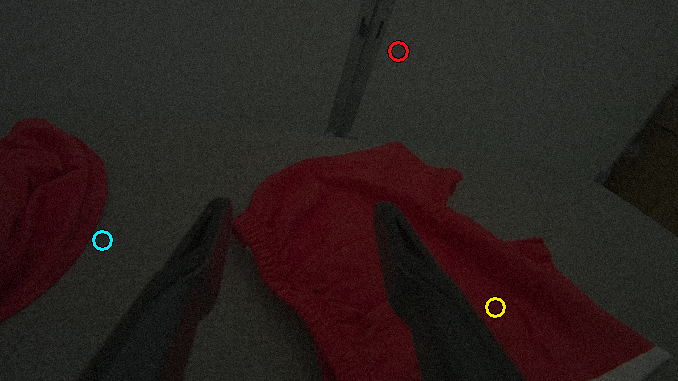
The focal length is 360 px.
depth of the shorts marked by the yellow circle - 293 mm
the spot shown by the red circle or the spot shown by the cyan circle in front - the spot shown by the cyan circle
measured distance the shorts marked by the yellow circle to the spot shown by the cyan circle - 299 mm
